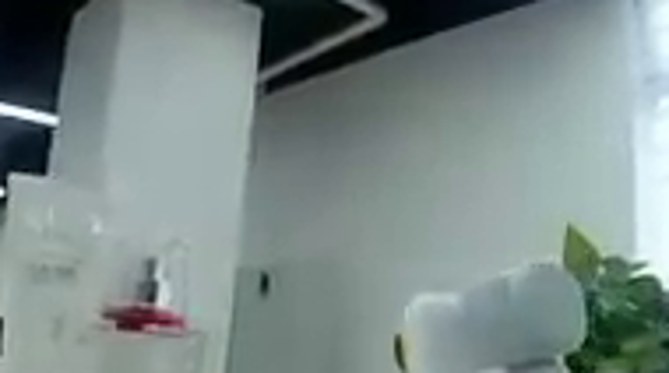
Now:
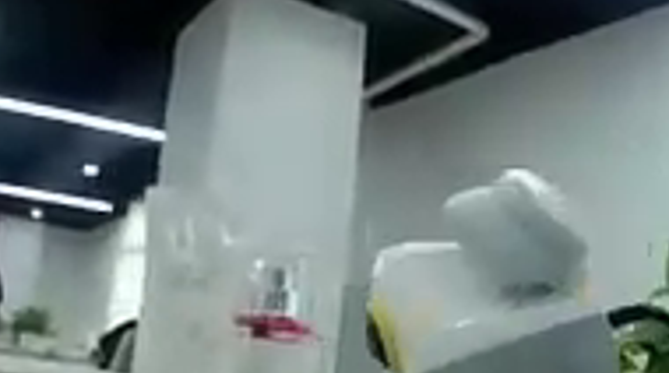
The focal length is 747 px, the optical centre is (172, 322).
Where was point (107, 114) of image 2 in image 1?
[2, 98]
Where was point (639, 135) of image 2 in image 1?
[537, 120]
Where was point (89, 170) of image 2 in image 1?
out of view
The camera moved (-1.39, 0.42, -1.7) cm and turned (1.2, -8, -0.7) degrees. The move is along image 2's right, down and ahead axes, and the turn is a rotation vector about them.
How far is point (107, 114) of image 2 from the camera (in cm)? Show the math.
Same point in image 1: (2, 98)
Lens distortion: too large to triangulate
Depth by eye ≈ 477.4 cm
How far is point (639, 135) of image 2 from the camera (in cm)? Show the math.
Same point in image 1: (537, 120)
Lens distortion: too large to triangulate
Depth by eye ≈ 234.6 cm
